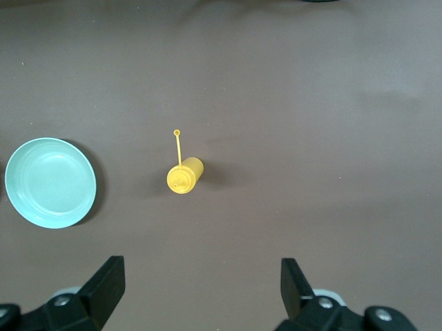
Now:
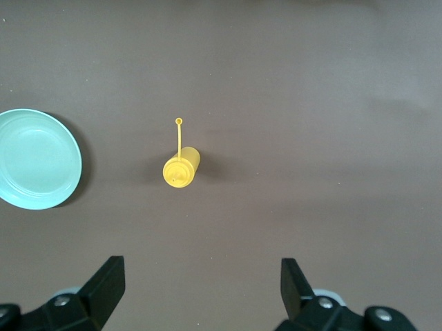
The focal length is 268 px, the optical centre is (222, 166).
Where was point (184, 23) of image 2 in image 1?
[176, 45]
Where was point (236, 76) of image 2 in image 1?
[229, 88]
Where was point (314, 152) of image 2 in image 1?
[311, 150]
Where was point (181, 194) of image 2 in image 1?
[189, 203]
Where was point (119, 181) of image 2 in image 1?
[130, 195]
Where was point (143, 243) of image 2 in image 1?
[158, 253]
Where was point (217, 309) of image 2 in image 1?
[234, 314]
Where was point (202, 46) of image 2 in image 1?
[194, 64]
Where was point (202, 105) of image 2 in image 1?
[200, 117]
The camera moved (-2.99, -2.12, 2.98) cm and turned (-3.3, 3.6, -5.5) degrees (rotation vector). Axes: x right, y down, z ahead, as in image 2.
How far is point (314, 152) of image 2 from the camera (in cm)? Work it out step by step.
Match in image 1: (311, 150)
Lens distortion: small
Corrected for the turn = (311, 150) rotated by (3.3, -3.6, 5.5) degrees = (295, 143)
Parallax in x = 295 - 314 = -19 px
Pixels from centre = 295 - 222 = 73 px
Depth = (focal length * move right - pixels from centre * move ahead) / parallax = (268 * (-2.99) - 73 * 2.98) / (-19) = (-801.32 - 217.54) / (-19) = -1018.86 / (-19) = 53.6 cm
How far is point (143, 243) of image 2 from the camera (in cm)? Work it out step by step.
Match in image 1: (158, 253)
Lens distortion: small
Corrected for the turn = (158, 253) rotated by (3.3, -3.6, 5.5) degrees = (134, 230)
Parallax in y = 230 - 243 = -13 px
Pixels from centre = 230 - 166 = 64 px
Depth = (focal length * move down - pixels from centre * move ahead) / parallax = (268 * (-2.12) - 64 * 2.98) / (-13) = (-568.16 - 190.72) / (-13) = -758.88 / (-13) = 58.4 cm
